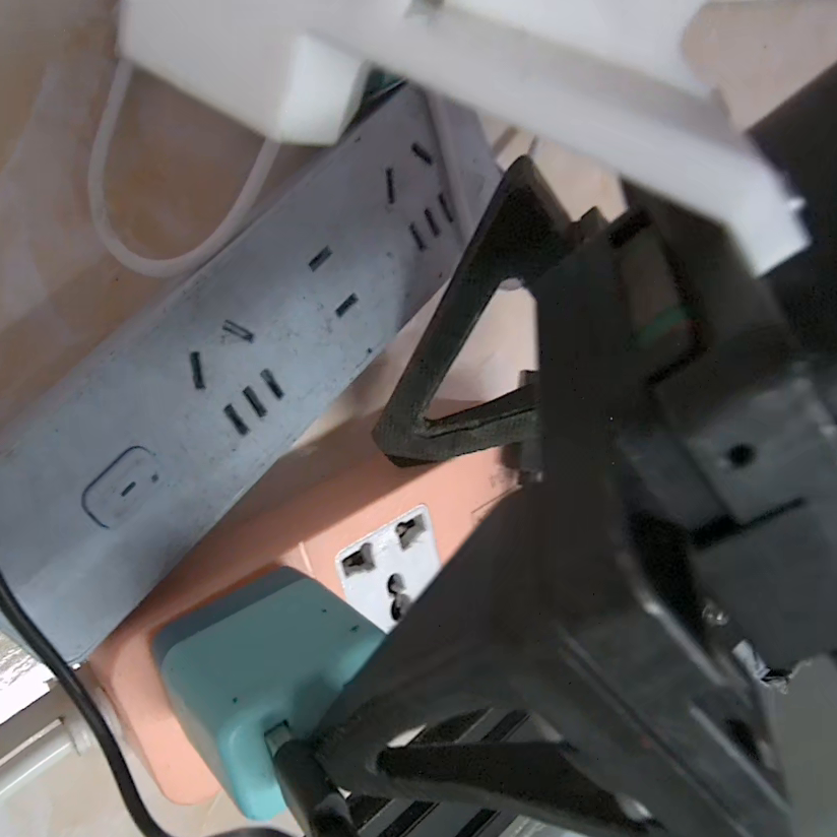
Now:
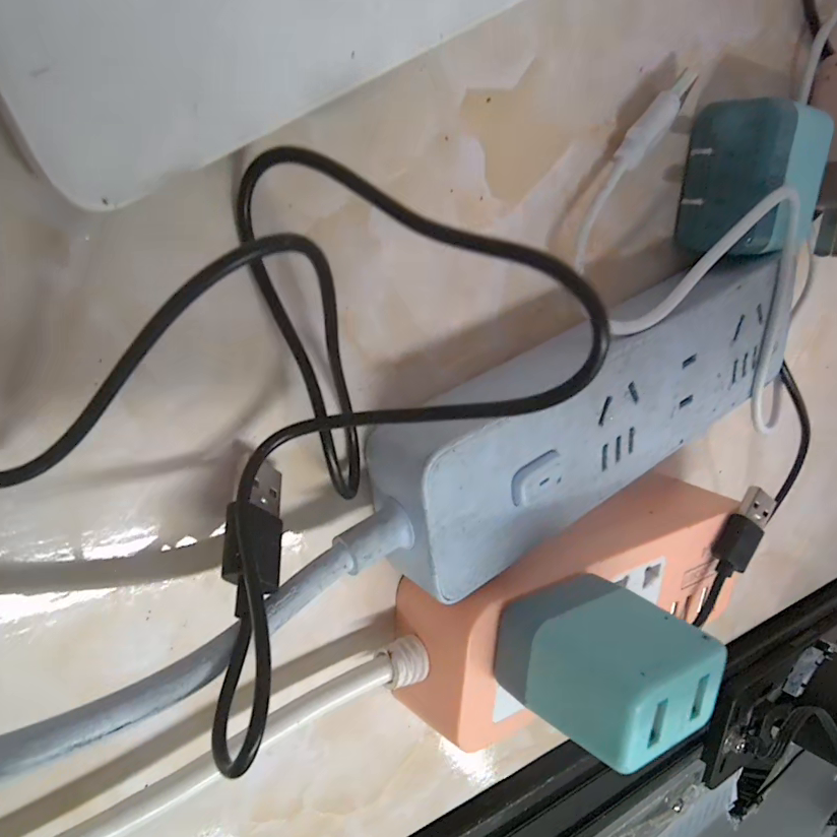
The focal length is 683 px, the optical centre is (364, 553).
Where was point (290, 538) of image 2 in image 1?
out of view
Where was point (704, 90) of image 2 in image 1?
out of view
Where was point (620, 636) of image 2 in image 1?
[258, 640]
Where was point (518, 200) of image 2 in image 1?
out of view
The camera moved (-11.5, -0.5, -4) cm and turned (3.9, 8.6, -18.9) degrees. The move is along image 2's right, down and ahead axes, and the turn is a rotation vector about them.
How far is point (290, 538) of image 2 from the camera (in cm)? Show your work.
Same point in image 1: out of view, so can't triangulate
Depth by eye ≈ 17.3 cm
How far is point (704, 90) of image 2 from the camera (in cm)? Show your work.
Same point in image 1: out of view, so can't triangulate
Depth by eye ≈ 21.5 cm
